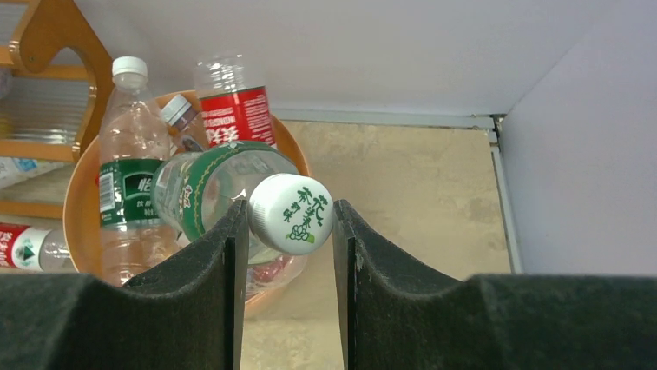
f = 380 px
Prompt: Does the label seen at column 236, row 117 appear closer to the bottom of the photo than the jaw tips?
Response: no

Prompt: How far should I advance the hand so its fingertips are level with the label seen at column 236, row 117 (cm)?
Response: 13.4 centimetres

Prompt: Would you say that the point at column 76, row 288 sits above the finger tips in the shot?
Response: no

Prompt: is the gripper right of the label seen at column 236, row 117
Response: yes

